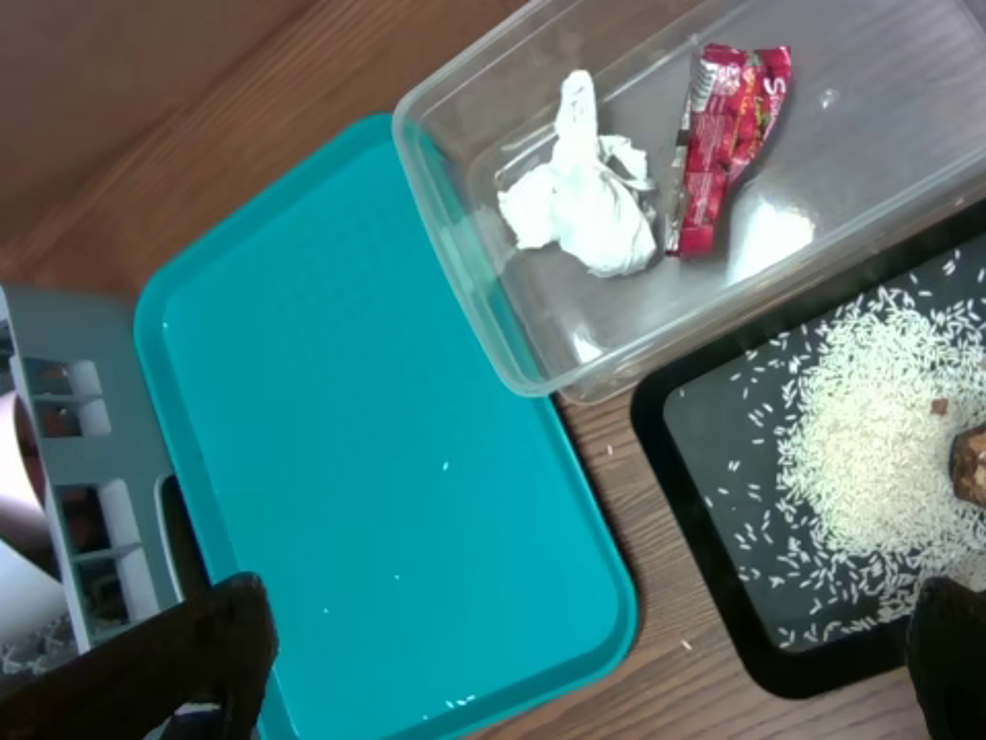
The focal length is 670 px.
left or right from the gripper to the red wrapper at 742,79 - right
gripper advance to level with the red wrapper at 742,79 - 34.5 cm
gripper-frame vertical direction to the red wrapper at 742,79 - up
